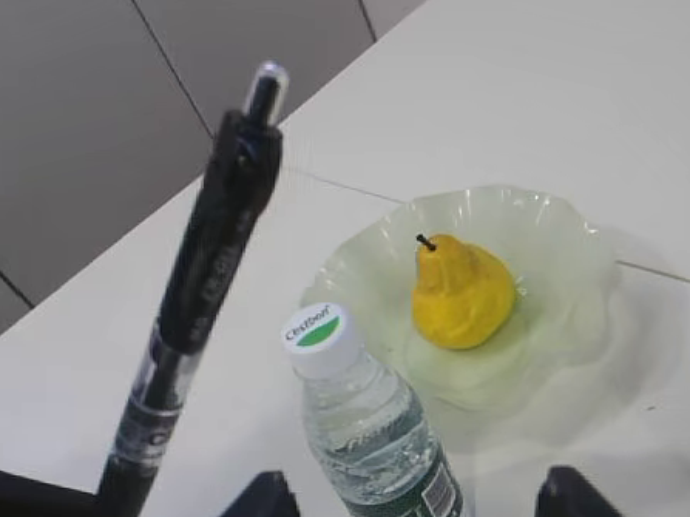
A caption banner slides in from one edge of the photo. From which edge, bottom or top, must it come to cover the yellow pear before the bottle at pixel (371, 437)? Answer in JSON.

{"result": "top"}

Starting at the middle of the photo, does the path to the yellow pear head away from or towards the left border? Answer in JSON.

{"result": "away from"}

